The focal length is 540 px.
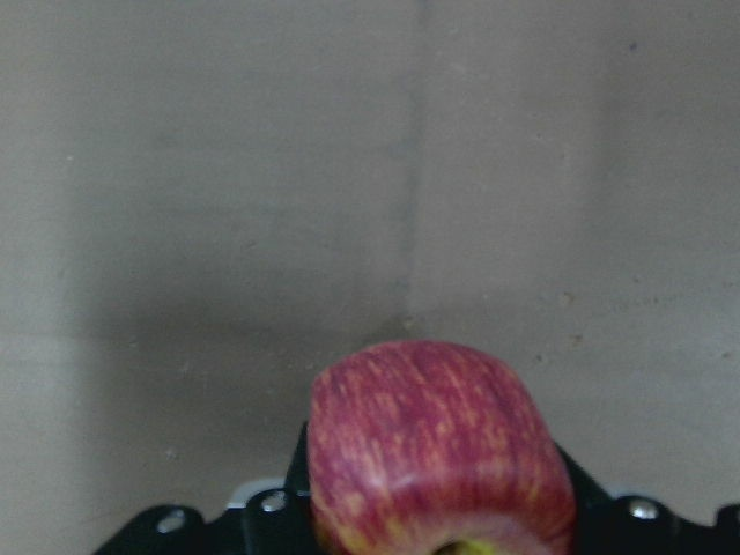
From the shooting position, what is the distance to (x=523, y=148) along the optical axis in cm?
15.6

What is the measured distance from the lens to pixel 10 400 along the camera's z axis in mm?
172

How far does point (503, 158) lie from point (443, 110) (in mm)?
22

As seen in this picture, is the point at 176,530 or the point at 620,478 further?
the point at 620,478

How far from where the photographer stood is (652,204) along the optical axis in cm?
15.8

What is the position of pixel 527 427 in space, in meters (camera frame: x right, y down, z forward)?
(0.031, 0.031, 0.113)

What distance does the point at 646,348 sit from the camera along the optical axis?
0.546 ft

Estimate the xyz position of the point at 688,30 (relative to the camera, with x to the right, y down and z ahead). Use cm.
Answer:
(8.6, -6.8, 14.9)

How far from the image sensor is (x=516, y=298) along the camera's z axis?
164mm

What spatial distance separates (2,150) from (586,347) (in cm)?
18.4

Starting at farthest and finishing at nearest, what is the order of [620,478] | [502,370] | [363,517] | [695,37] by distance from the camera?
[620,478], [695,37], [502,370], [363,517]

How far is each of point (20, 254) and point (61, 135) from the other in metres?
0.039

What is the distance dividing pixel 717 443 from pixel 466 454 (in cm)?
11.7

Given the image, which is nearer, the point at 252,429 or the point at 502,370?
the point at 502,370

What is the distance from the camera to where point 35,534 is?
18.0cm

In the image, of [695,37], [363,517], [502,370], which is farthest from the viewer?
[695,37]

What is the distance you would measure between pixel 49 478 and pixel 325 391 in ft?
0.386

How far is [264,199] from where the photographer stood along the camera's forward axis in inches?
6.26

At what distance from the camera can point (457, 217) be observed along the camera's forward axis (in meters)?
0.159

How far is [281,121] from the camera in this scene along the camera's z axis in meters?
0.155

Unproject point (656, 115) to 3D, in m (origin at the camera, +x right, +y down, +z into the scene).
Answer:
(0.079, -0.046, 0.153)

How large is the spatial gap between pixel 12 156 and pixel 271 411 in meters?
0.108

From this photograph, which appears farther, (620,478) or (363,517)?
(620,478)
